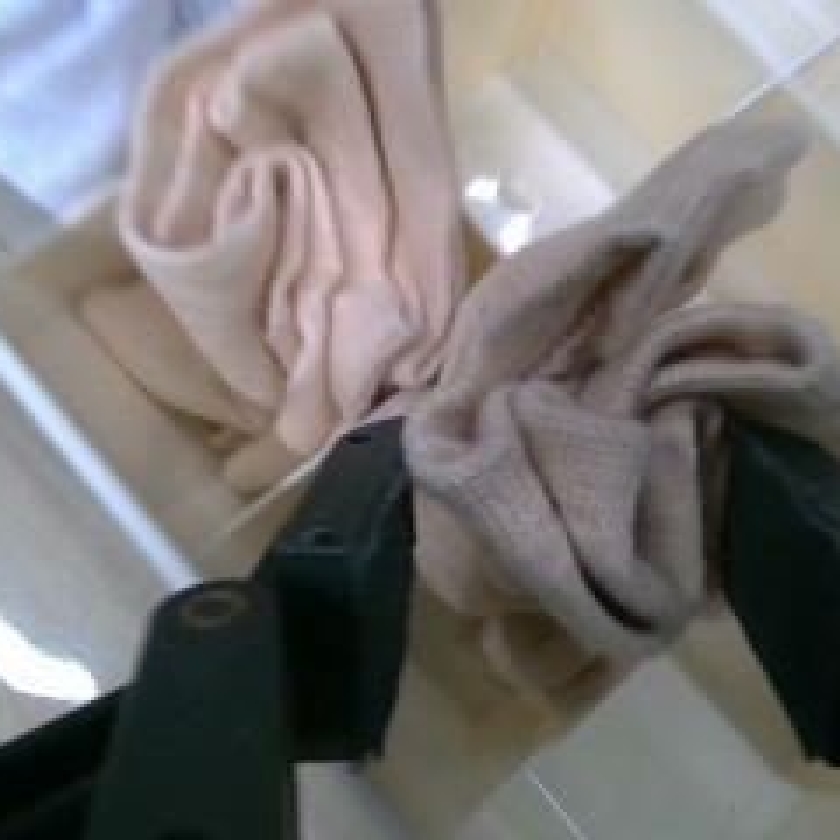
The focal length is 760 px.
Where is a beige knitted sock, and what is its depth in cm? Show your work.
Position in the image: (288, 201)
Opposite edges: (127, 246), (456, 246)
Span in the image = 456 - 127 = 329 px
Real span ≈ 4.8 cm
Depth = focal length · real span / span in the image = 760 · 4.8 / 329 = 11.1 cm
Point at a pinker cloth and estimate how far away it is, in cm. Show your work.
Position in the image: (565, 425)
Opposite edges: (539, 243), (717, 519)
Span in the image = √((717 - 539)² + (519 - 243)²) = 328 px
Real span ≈ 4.0 cm
Depth = focal length · real span / span in the image = 760 · 4.0 / 328 = 9.3 cm
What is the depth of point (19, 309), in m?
0.13
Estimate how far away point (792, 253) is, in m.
0.17
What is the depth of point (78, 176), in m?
0.12
